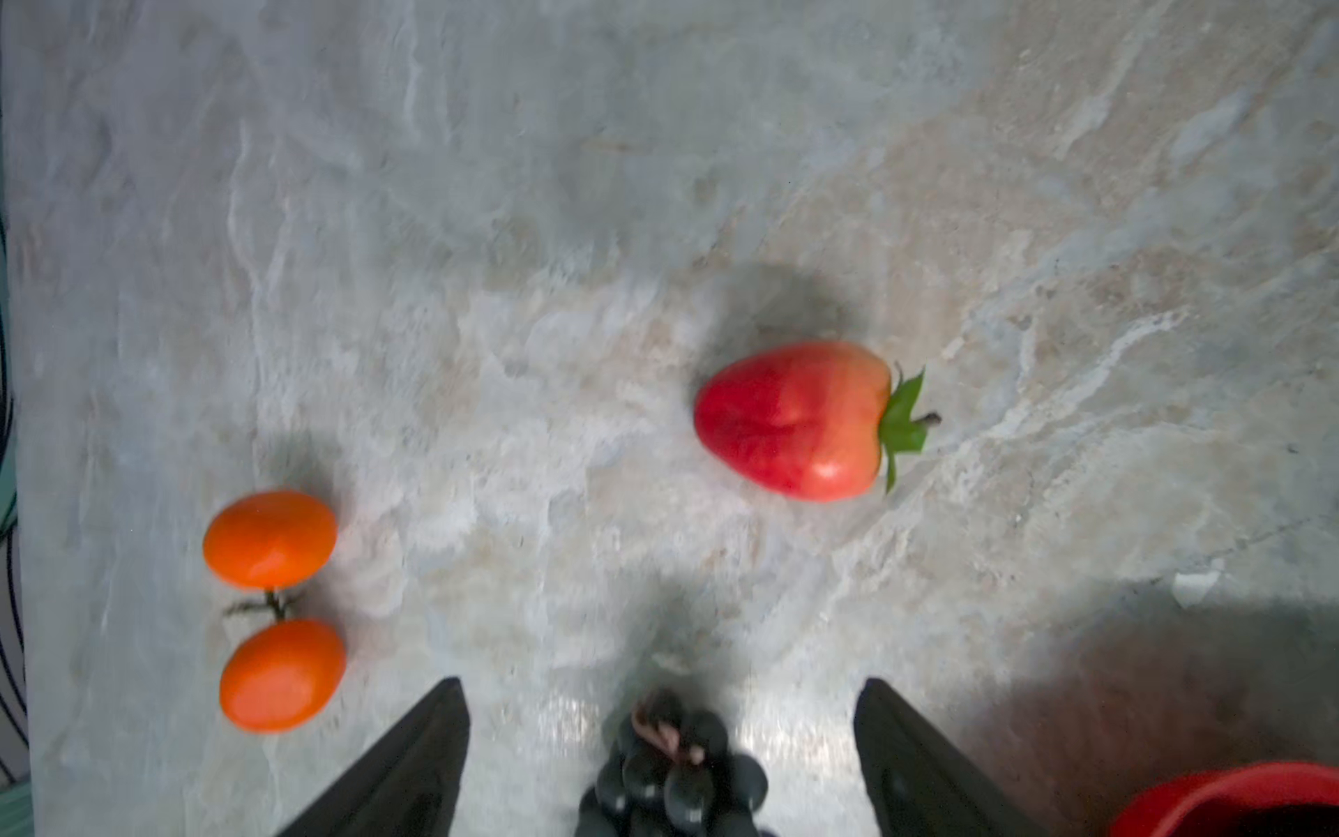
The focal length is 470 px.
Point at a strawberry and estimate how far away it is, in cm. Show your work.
Position in the image: (793, 420)
Endpoints: (714, 376), (898, 452)
Size in the image = √((898 - 714)² + (452 - 376)²) = 199 px
Physical size ≈ 7.4 cm
Depth = focal length × physical size / size in the image = 470 × 7.4 / 199 = 17.5 cm
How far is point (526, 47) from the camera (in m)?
0.213
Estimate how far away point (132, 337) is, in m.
0.236
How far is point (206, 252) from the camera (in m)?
0.232
